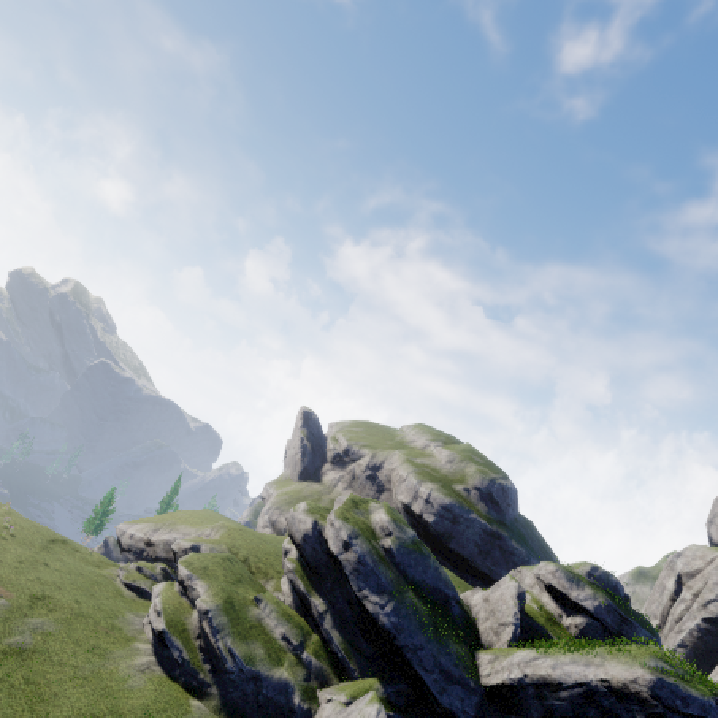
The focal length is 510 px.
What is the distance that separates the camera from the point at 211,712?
29413 mm

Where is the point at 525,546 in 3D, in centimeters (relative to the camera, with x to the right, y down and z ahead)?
(1872, 2184, 6141)

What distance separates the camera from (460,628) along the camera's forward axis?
34.8 meters

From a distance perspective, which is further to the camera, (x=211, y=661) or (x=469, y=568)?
(x=469, y=568)

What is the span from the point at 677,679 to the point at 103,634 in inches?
1299

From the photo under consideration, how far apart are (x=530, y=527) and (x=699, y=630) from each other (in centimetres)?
1924

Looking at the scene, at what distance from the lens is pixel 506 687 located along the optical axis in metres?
30.2

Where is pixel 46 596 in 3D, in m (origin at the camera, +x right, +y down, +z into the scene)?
(-21.71, 16.59, 33.01)

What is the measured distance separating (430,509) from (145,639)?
3326 cm

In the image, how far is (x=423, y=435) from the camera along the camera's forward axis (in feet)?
257

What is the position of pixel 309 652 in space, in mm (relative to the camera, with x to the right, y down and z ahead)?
(-3484, 19640, 33776)

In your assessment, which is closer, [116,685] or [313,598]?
[116,685]

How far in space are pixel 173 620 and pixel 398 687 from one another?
15.1 m

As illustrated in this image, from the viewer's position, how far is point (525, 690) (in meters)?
29.4

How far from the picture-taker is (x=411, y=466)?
65329mm

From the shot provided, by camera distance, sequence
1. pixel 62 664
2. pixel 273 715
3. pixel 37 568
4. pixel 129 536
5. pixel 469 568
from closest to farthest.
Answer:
pixel 62 664, pixel 273 715, pixel 37 568, pixel 129 536, pixel 469 568

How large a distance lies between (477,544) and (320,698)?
3048 cm

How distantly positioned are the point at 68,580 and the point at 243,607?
1426 centimetres

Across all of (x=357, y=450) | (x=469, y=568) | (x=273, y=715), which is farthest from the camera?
(x=357, y=450)

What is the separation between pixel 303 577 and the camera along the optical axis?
125 ft

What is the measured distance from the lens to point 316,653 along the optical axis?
111 ft

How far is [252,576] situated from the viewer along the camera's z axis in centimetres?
4047

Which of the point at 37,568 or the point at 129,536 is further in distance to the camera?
the point at 129,536
